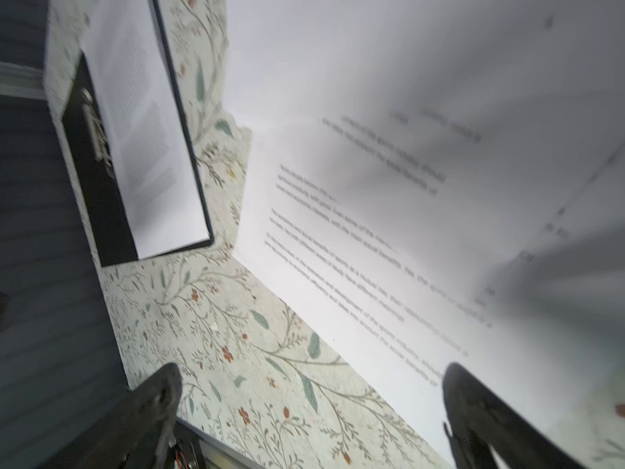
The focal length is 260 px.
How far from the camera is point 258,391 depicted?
25.3 centimetres

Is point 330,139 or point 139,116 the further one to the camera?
point 139,116

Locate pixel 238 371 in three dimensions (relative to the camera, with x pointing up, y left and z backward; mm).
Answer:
(-131, 75, -271)

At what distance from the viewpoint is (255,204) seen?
20.2 centimetres

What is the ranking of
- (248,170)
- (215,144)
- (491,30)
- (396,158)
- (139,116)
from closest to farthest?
(491,30) < (396,158) < (248,170) < (215,144) < (139,116)

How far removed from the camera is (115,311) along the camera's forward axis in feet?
1.884

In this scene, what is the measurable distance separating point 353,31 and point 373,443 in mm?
226

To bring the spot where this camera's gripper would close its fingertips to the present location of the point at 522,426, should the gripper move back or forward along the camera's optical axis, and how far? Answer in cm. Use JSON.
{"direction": "back", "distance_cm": 2.8}

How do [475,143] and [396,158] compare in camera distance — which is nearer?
[475,143]

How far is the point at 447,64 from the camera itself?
10.6 centimetres

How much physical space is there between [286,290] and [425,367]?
10.3 centimetres

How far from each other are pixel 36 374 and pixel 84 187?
1.277ft

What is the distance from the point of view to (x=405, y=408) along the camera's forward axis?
0.498 ft

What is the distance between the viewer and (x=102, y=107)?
1.212 ft

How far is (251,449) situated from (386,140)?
1.047 feet

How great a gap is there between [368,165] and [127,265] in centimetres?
47.5

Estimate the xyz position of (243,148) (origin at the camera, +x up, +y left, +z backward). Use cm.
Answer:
(6.1, 5.3, -19.9)

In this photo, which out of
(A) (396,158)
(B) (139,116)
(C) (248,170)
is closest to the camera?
(A) (396,158)

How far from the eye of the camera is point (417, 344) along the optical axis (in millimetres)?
139

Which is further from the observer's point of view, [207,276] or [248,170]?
[207,276]

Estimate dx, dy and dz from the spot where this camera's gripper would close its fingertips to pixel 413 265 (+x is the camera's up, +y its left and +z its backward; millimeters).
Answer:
(34, -51, -37)

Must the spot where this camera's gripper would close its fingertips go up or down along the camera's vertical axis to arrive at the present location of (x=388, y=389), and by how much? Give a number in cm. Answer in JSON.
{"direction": "down", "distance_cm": 3.7}

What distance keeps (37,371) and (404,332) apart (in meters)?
0.793

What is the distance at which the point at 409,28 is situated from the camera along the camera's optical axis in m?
0.112

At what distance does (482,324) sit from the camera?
117mm

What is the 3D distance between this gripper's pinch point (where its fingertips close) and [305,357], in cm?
11.1

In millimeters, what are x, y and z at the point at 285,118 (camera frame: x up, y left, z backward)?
(69, 18, -166)
